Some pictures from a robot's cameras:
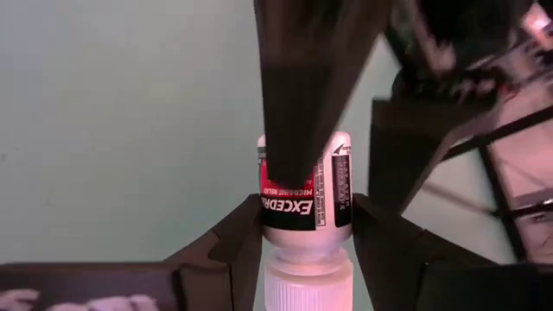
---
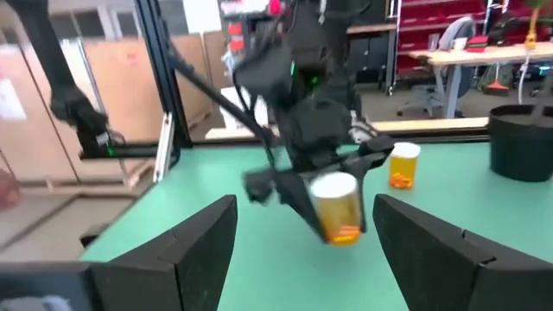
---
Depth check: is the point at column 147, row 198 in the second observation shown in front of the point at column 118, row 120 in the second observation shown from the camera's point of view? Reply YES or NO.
YES
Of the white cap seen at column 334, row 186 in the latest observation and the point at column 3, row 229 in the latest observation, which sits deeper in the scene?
point at column 3, row 229 in the latest observation
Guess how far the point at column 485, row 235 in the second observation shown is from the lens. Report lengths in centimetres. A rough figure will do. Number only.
34
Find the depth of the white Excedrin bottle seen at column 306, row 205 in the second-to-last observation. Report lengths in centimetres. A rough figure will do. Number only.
9
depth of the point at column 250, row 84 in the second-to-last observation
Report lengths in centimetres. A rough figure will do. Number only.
24
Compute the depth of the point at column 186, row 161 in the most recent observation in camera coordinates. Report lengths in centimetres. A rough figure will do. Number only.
61
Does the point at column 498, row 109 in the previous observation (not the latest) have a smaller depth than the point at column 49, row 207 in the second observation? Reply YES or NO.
YES
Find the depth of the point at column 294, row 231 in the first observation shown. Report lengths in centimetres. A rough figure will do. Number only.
9
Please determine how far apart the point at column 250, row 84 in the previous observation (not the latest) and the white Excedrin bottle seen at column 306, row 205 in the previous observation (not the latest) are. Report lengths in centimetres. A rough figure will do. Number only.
17
